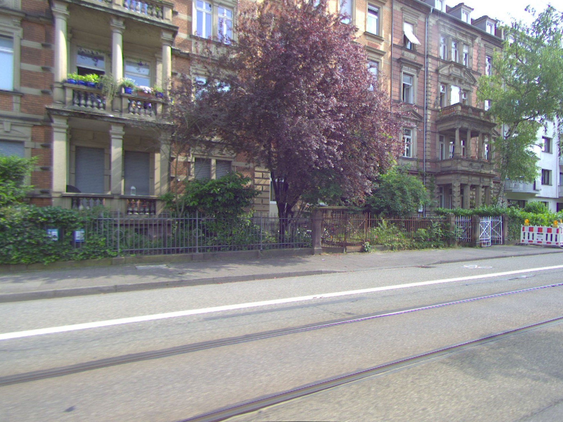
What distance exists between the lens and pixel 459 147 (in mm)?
25505

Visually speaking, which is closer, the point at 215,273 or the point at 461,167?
the point at 215,273

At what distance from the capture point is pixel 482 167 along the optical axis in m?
23.8

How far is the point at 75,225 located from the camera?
912 cm

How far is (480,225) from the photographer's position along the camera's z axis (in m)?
17.2

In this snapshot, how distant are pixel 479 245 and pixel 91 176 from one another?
17584 millimetres

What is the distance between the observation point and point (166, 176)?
14025 millimetres

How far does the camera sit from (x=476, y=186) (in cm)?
2366

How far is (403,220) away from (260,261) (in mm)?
10087

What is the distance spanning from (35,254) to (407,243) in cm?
1269

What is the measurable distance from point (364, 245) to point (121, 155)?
10.7 meters

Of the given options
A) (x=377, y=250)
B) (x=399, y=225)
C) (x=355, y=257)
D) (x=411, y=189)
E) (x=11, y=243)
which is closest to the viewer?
(x=11, y=243)

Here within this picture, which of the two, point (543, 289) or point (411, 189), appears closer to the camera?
point (543, 289)

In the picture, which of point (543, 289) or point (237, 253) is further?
point (237, 253)

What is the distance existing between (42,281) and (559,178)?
3967 centimetres

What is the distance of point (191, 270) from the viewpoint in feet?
28.2

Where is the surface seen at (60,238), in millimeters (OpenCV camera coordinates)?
(-5529, 673, 9062)

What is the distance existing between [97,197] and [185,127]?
470 cm

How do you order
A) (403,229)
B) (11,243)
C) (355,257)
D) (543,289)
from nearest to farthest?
(543,289) < (11,243) < (355,257) < (403,229)

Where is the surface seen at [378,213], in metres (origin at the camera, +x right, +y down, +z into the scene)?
(4.88, 0.14, 17.17)

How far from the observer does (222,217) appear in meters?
11.2

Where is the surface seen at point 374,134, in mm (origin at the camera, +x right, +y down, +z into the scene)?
(3075, -2407, 11201)

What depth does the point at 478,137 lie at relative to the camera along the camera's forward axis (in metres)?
23.7
